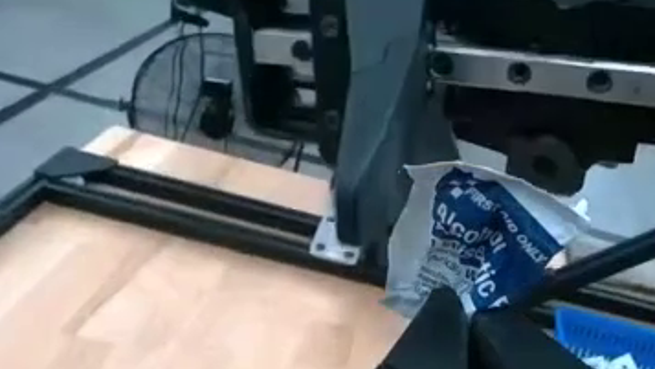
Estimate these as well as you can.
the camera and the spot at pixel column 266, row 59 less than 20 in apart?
Yep
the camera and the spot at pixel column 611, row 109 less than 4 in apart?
Nope
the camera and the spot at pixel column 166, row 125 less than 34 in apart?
Nope
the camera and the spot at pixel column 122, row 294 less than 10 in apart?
Nope
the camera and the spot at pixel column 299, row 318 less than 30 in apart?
Yep
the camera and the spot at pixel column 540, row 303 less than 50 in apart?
Yep
